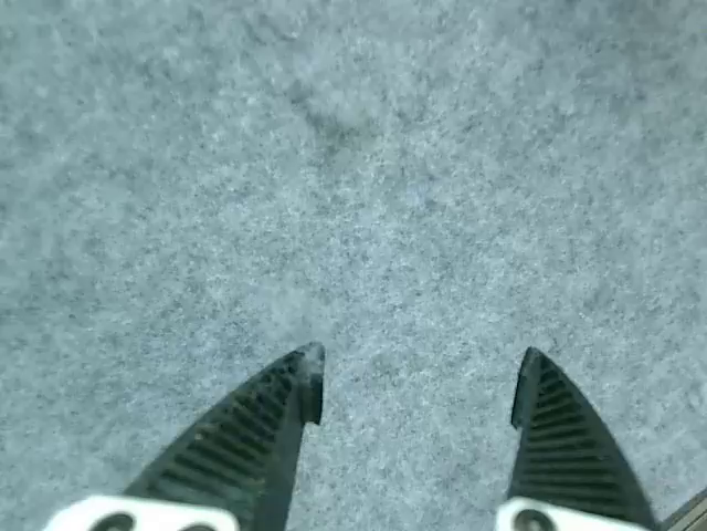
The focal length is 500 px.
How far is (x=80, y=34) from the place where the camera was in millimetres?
149

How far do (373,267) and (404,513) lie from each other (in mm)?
89

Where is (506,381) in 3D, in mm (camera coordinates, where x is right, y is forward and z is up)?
(52, 185, -43)

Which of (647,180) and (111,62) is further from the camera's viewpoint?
(647,180)

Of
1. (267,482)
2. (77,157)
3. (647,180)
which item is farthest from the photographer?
(647,180)

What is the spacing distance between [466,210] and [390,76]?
0.175 feet

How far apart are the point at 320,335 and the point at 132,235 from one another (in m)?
0.07

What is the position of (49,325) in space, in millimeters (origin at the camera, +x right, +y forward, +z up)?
(-96, 151, -18)

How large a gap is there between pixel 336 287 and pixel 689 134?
15.4 centimetres

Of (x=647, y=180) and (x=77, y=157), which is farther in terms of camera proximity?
(x=647, y=180)

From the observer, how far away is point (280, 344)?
6.54 inches

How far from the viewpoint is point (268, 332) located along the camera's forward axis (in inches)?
6.50

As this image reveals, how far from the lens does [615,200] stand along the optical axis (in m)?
0.19

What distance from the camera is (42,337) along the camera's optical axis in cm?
15.1

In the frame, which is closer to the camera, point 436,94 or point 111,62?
point 111,62

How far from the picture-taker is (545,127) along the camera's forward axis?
0.18 metres

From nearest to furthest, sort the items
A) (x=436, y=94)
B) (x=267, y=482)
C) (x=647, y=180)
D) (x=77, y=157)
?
(x=267, y=482) < (x=77, y=157) < (x=436, y=94) < (x=647, y=180)

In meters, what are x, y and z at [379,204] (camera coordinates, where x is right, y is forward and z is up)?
(0.005, 0.171, 0.021)

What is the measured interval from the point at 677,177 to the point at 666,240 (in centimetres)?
2.5

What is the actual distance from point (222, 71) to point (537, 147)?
0.11 m

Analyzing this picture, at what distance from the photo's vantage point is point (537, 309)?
187mm

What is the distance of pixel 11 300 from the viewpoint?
0.15 m

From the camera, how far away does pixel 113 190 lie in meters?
0.15
